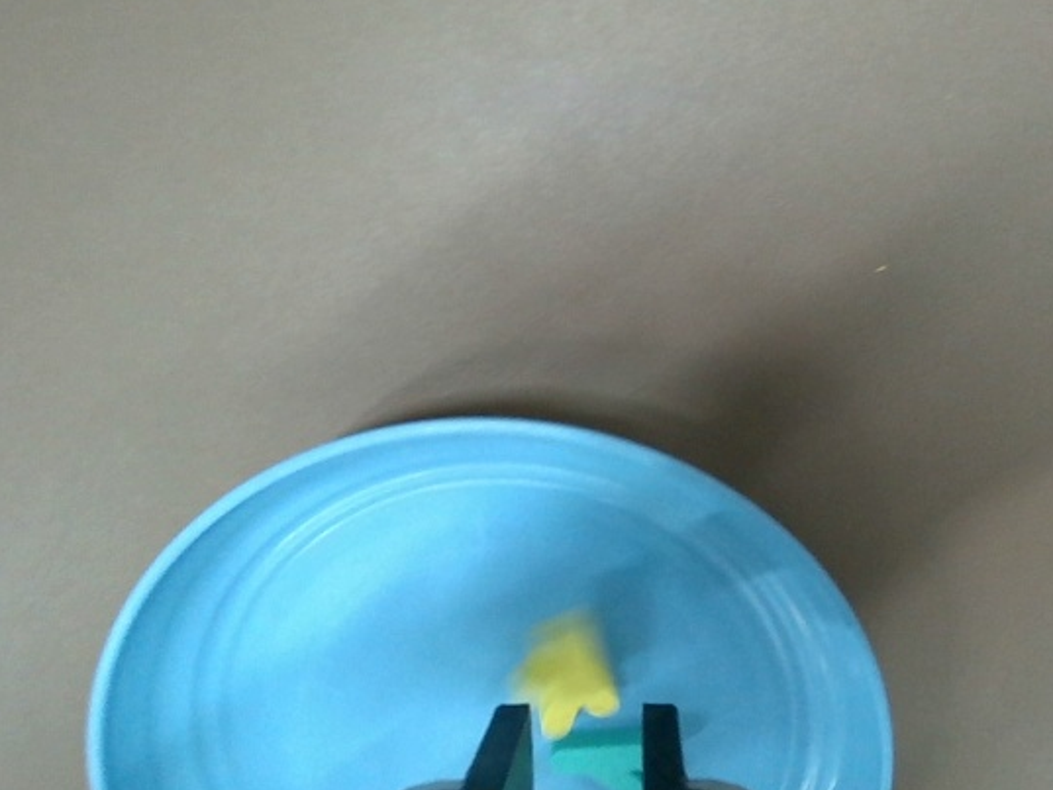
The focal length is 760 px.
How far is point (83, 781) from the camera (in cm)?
21.5
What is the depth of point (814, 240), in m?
0.18
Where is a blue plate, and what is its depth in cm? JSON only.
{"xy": [318, 649], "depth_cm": 19.6}
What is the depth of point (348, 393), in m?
0.18
